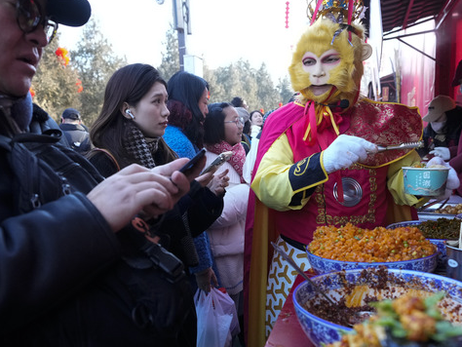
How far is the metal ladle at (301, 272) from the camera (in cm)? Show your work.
Edges: (273, 241), (334, 306)
Actual span ~ 29.5 cm
Apparent span = sqrt((334 - 273)**2 + (306 - 241)**2) = 89 px
Focal length ~ 410 px
Depth = focal length * actual span / apparent span = 410 * 29.5 / 89 = 135.9 cm
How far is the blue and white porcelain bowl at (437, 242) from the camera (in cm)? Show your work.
Edges: (388, 227), (458, 227)
Actual span ~ 31.7 cm
Apparent span = 458 - 388 = 70 px
Depth = focal length * actual span / apparent span = 410 * 31.7 / 70 = 185.7 cm
